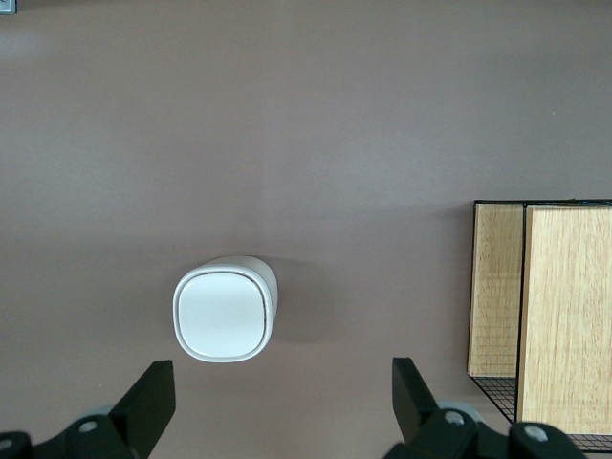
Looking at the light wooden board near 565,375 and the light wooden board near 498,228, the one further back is the light wooden board near 498,228.
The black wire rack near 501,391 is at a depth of 60 centimetres.
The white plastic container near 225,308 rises 14 centimetres from the table.
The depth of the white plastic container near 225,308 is 49 centimetres.
